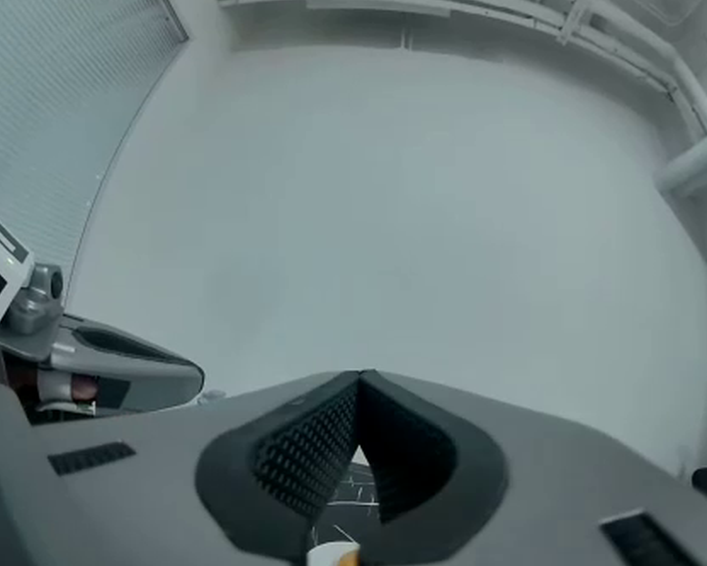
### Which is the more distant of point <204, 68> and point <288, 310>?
Point <204, 68>.

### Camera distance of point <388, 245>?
About 93 cm.

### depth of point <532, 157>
About 94 cm.

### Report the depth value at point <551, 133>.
About 96 cm.

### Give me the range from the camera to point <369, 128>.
About 102 cm.

